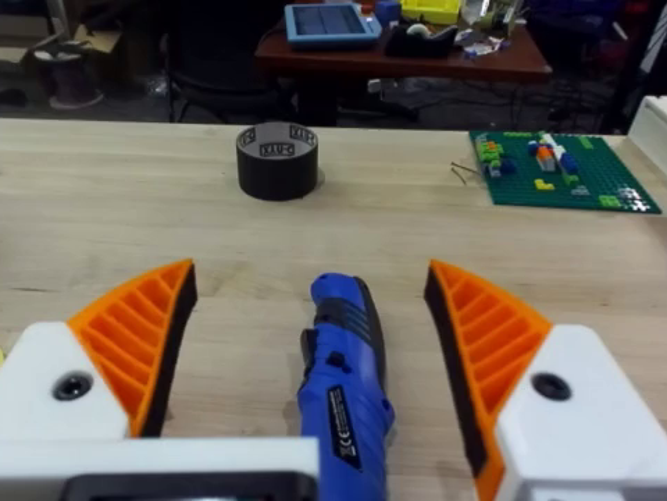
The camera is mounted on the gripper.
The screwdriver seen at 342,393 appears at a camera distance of 0.29 m.
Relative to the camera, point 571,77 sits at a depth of 3.15 m.
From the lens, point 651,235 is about 0.50 m away.
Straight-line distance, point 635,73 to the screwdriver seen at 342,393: 1.87 m.
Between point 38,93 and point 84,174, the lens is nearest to point 84,174.
